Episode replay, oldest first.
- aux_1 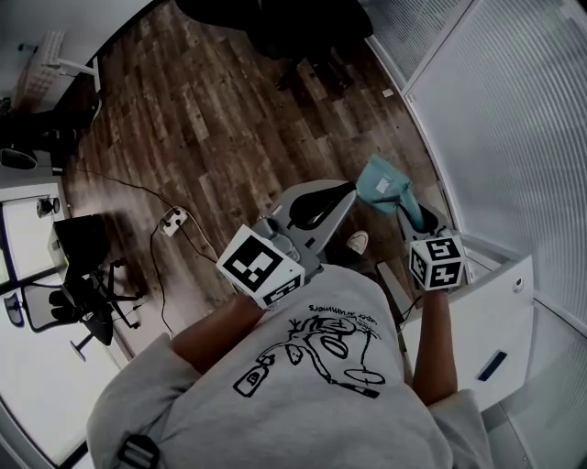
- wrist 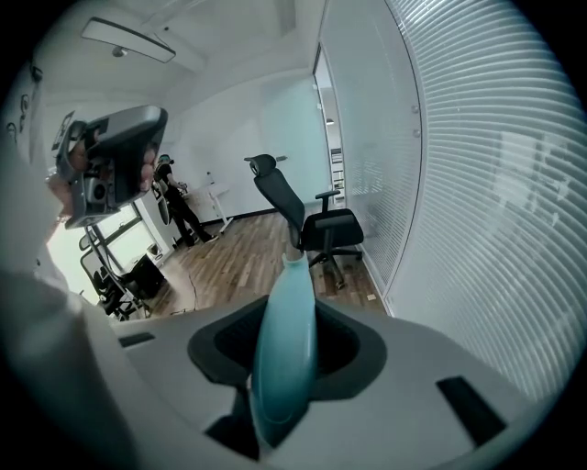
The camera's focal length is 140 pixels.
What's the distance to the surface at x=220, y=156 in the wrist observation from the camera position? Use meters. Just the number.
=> 2.35
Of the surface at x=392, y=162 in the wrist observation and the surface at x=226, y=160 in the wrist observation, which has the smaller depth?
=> surface at x=392, y=162 in the wrist observation
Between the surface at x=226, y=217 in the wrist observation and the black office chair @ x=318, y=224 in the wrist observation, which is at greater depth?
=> surface at x=226, y=217 in the wrist observation
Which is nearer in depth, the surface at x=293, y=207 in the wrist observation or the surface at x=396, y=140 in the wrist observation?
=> surface at x=396, y=140 in the wrist observation
